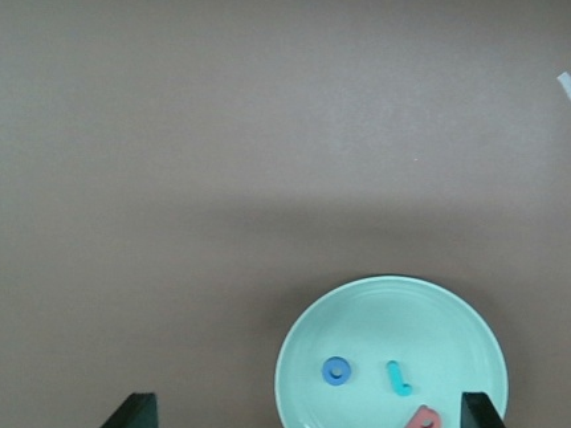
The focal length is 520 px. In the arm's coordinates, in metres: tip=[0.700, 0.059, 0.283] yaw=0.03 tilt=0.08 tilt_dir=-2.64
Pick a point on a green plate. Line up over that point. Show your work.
Green plate: at (366, 310)
Where the gripper would land: (356, 238)
Error right in the picture ≈ 0.007 m
Error up in the picture ≈ -0.063 m
Picture right, in the arm's axes = (cos(yaw), sin(yaw)) = (cos(0.03), sin(0.03)) = (1.000, 0.030)
Picture up, in the arm's axes = (-sin(yaw), cos(yaw)) = (-0.030, 1.000)
Move = error right × picture right + error up × picture up = 0.007 × (1.000, 0.030) + (-0.063) × (-0.030, 1.000) = (0.009, -0.063) m
New position = tip + move = (0.700, 0.059) + (0.009, -0.063) = (0.709, -0.004) m
Distance to move = √(0.009² + (-0.063)²) = 0.064 m
Lined up to begin with (within 0.02 m)? 0.064 ≥ 0.02, so no
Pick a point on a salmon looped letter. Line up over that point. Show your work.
Salmon looped letter: at (421, 423)
Where the gripper would land: (356, 238)
Error right in the picture ≈ 0.056 m
Error up in the picture ≈ -0.168 m
Picture right, in the arm's axes = (cos(yaw), sin(yaw)) = (cos(0.03), sin(0.03)) = (1.000, 0.030)
Picture up, in the arm's axes = (-sin(yaw), cos(yaw)) = (-0.030, 1.000)
Move = error right × picture right + error up × picture up = 0.056 × (1.000, 0.030) + (-0.168) × (-0.030, 1.000) = (0.061, -0.166) m
New position = tip + move = (0.700, 0.059) + (0.061, -0.166) = (0.761, -0.107) m
Distance to move = √(0.061² + (-0.166)²) = 0.177 m
Lined up to begin with (within 0.02 m)? 0.177 ≥ 0.02, so no
